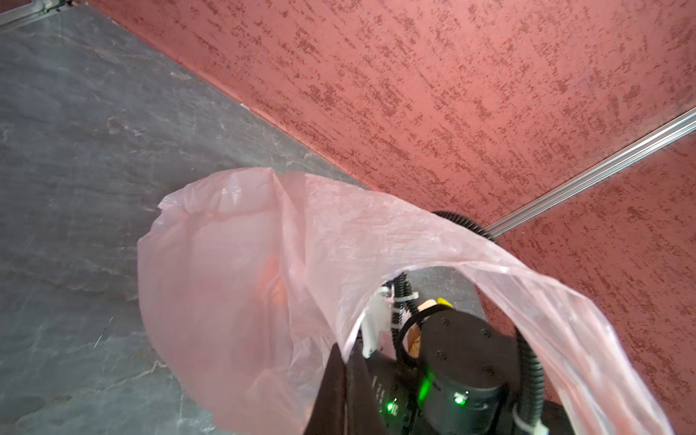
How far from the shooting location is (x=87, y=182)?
0.273 m

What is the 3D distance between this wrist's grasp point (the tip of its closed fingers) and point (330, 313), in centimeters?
1.6

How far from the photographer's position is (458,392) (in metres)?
0.146

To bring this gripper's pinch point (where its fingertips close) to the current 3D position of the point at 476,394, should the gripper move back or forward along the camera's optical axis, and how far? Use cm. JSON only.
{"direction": "forward", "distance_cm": 4.9}

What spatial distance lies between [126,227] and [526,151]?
861 mm

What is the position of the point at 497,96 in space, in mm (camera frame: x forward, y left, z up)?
(553, -343, 252)

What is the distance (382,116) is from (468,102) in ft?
0.643

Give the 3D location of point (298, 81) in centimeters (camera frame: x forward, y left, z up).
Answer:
(51.7, 9.9, 26.6)

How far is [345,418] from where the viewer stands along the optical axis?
6.6 cm

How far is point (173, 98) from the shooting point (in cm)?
41.2

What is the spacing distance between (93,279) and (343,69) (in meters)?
0.493

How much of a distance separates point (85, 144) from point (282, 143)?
0.312 metres

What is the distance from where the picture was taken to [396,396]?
0.678 ft

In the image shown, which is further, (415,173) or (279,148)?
(415,173)

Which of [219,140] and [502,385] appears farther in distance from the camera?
[219,140]

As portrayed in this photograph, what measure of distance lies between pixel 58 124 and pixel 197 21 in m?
0.283

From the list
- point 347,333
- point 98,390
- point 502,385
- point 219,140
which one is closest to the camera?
point 347,333

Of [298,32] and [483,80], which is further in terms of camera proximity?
[483,80]

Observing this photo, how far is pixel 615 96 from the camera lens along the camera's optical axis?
0.565 metres

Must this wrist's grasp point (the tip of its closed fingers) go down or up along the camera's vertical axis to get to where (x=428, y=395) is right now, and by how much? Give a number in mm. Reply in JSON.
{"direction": "down", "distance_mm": 61}

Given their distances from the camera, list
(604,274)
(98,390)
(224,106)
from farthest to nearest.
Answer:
(604,274)
(224,106)
(98,390)

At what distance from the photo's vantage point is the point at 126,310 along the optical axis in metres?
0.240

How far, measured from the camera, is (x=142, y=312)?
0.247m

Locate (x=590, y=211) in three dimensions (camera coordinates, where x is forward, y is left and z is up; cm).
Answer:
(72.6, -72.7, 1.1)

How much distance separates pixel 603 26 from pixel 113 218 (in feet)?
2.756

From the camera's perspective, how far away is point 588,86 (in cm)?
54.5

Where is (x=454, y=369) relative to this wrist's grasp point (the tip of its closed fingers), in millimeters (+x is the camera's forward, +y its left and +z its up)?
(60, -69, -40)
